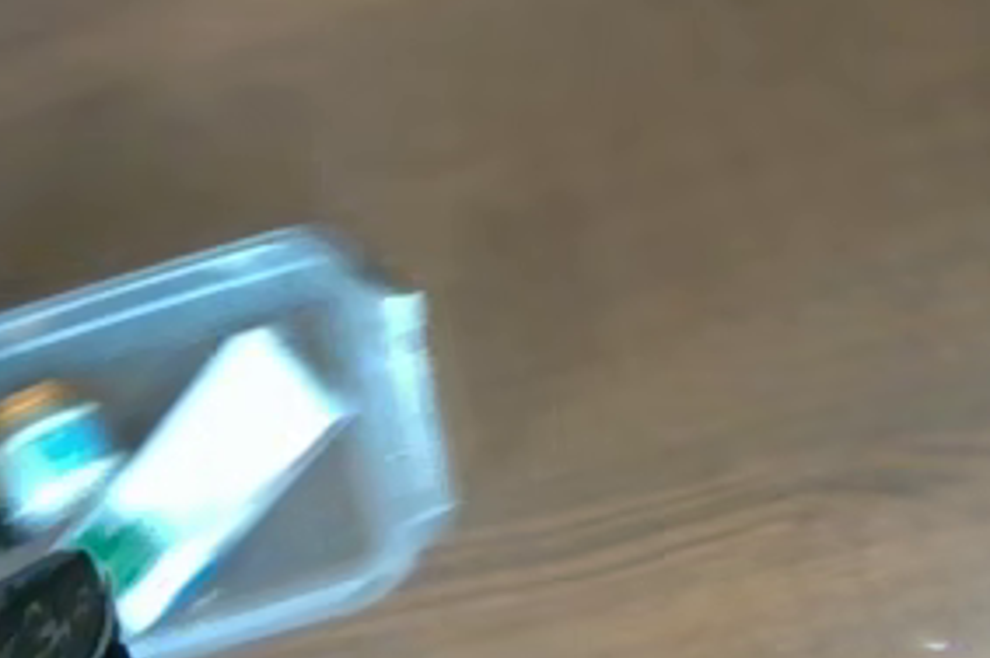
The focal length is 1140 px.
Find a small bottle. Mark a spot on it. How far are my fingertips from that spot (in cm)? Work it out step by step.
Where the fingertips would meet: at (652, 616), depth: about 9.5 cm
Small bottle: at (47, 460), depth: about 46.7 cm
Forward = object depth - fingertip depth = 46.7 - 9.5 = 37.2 cm
Right of the fingertips: about -25.1 cm
Down from the fingertips: about 7.3 cm
Distance = sqrt(forward^2 + right^2 + down^2) = sqrt(37.2^2 + (-25.1)^2 + 7.3^2) = 45.5 cm
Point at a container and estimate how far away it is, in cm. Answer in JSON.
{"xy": [124, 337], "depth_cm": 47.6}
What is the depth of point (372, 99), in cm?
52.1
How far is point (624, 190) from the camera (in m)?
0.498
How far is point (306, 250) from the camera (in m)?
0.417
